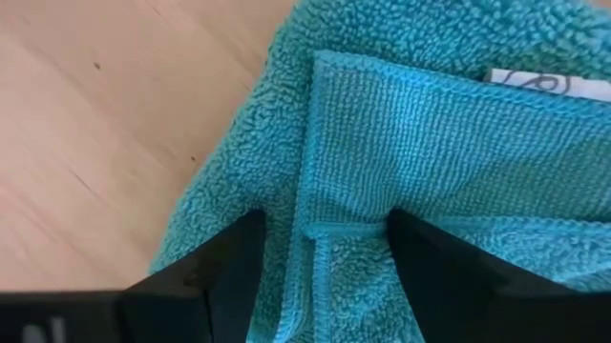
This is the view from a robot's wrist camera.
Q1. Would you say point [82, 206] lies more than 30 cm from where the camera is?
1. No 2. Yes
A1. 1

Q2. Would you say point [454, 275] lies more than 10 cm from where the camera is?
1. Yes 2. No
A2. 2

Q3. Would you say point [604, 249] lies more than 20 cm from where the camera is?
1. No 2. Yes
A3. 1

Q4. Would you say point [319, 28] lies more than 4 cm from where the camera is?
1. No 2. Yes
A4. 2

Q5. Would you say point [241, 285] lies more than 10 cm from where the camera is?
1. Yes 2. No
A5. 2

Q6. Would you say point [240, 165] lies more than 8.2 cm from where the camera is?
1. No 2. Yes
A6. 2

